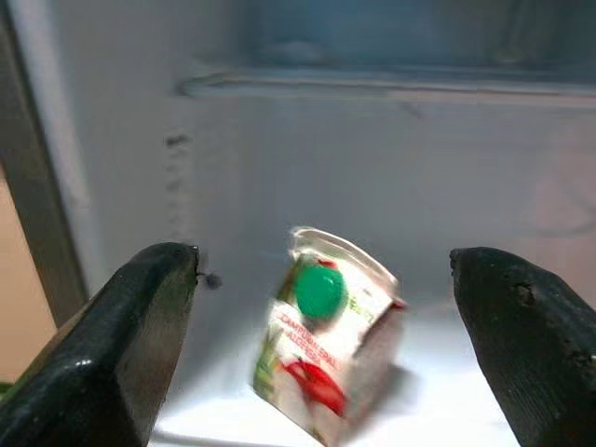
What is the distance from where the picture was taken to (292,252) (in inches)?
8.24

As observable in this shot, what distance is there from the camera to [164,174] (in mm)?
216

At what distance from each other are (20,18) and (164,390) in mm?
128

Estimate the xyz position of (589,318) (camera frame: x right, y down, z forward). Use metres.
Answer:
(0.049, 0.017, 0.063)

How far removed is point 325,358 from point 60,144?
0.156 m

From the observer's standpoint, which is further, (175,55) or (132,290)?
(175,55)

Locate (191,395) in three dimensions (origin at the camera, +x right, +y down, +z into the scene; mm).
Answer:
(-69, 114, 242)

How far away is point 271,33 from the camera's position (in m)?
0.420

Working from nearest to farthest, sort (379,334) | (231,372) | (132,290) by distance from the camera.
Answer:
1. (132,290)
2. (379,334)
3. (231,372)

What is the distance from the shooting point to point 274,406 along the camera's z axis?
0.233 metres

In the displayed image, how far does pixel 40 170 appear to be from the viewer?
14.4 centimetres

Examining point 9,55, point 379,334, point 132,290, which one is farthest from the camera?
point 379,334

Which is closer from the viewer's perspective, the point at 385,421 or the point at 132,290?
the point at 132,290

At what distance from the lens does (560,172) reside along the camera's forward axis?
0.322 m

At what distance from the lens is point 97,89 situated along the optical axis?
0.152 meters

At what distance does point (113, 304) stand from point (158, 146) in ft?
0.521

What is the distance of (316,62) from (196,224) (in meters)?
0.186

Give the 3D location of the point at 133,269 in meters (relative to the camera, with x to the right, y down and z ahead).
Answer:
(-0.033, 0.010, 0.075)

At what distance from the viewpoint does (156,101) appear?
0.201m

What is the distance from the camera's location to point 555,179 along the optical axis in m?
0.326

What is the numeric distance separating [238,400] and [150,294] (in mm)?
199

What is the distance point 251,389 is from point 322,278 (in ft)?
0.344

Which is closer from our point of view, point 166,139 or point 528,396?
point 528,396
